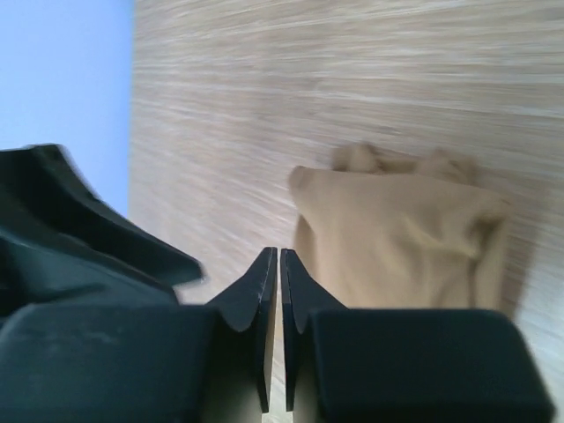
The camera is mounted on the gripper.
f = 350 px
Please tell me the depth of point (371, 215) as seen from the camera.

20.1 cm

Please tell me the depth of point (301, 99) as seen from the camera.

32.4 cm

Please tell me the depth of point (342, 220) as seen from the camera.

22.2 cm

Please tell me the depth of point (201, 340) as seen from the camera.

3.3 cm

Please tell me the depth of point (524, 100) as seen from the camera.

19.5 cm

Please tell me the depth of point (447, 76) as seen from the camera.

22.6 cm

